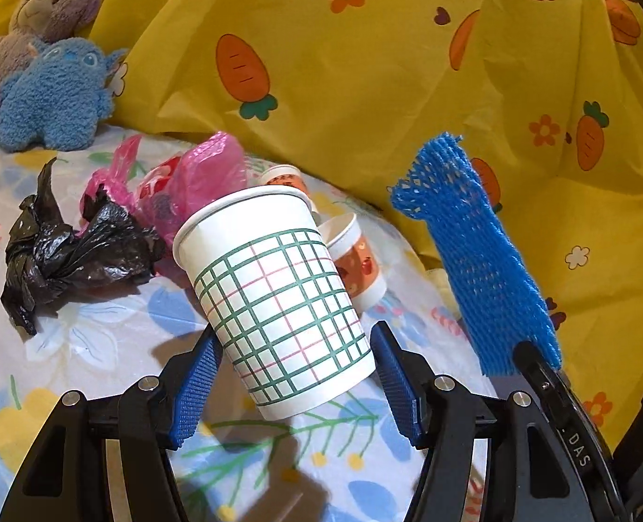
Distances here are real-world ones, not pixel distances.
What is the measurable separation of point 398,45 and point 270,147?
281 millimetres

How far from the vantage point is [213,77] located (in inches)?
14.64

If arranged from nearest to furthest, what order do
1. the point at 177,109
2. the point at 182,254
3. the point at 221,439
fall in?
the point at 182,254, the point at 221,439, the point at 177,109

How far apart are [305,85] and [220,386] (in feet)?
1.46

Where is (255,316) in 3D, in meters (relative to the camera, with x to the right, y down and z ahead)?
(-0.021, 0.018, 0.089)

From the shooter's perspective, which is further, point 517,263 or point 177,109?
point 177,109

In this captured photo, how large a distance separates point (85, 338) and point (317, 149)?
0.44m

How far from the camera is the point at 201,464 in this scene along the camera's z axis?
0.12m

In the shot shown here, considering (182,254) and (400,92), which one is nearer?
(182,254)

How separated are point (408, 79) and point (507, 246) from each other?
334 millimetres

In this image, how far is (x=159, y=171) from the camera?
0.22 m

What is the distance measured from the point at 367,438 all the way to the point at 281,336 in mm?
154

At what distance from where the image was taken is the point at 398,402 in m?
0.08

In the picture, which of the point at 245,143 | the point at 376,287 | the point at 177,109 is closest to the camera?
the point at 376,287

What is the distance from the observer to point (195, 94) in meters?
0.37

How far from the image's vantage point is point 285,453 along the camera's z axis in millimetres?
148

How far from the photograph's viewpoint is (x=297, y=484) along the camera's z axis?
5.27 inches

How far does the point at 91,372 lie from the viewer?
0.387 feet

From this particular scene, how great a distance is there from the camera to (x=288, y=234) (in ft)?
0.32

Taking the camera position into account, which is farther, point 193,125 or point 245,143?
point 245,143

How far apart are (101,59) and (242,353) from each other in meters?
0.47

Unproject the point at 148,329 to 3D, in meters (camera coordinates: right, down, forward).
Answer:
(-0.117, 0.047, 0.165)

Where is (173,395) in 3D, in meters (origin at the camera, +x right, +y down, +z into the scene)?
(-0.043, 0.040, 0.069)
